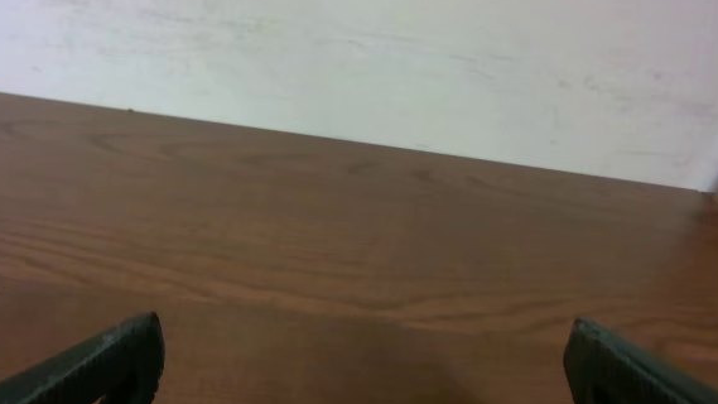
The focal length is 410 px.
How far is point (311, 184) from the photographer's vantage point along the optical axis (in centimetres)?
49.2

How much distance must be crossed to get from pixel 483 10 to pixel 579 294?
1.191 ft

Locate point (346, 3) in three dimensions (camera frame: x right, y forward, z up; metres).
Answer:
(-0.016, 0.521, 0.255)

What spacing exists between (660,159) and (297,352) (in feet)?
2.045

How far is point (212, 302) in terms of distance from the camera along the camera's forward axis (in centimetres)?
31.9

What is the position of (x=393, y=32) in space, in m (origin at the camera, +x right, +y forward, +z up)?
(0.045, 0.537, 0.224)

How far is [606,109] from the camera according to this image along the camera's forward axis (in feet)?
1.892

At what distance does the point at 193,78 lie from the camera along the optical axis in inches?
22.76

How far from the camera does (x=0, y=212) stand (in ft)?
1.229

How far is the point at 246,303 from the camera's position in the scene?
0.322 metres

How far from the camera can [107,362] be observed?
0.076 meters

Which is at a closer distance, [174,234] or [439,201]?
[174,234]

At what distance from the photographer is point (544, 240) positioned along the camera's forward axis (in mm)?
457

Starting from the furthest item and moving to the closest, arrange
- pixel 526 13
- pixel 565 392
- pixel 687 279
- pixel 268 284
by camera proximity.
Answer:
pixel 526 13
pixel 687 279
pixel 268 284
pixel 565 392

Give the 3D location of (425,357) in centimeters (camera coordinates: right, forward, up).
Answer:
(4.9, 30.0, -11.4)

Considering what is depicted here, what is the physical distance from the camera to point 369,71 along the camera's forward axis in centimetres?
56.3

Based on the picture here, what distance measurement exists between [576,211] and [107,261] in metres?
0.525

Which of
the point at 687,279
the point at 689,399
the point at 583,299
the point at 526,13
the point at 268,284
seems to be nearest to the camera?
the point at 689,399

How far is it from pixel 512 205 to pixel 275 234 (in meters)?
0.300

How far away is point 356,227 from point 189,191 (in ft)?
0.610

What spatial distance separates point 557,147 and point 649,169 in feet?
0.508

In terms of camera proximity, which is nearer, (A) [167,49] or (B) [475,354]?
(B) [475,354]

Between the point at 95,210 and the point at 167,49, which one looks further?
the point at 167,49
